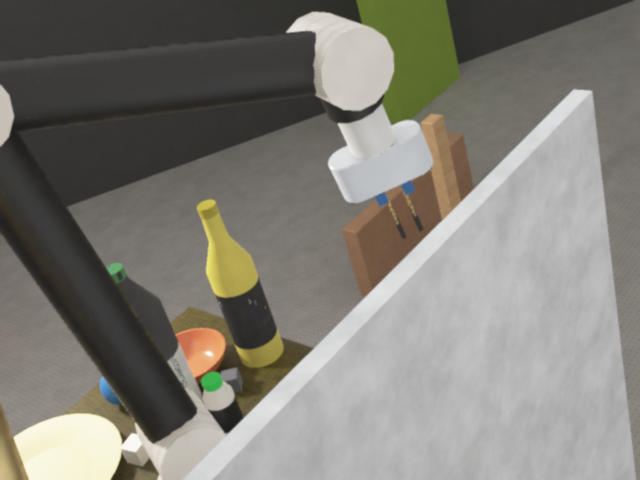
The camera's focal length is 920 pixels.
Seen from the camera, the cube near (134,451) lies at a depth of 1.40 m.
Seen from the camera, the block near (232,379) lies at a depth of 1.49 m.
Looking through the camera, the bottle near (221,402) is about 1.37 m away.
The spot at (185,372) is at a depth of 1.39 m.
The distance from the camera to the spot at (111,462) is 1.41 m.
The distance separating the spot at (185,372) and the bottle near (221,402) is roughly 0.07 m.
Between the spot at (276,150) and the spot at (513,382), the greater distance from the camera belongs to the spot at (276,150).
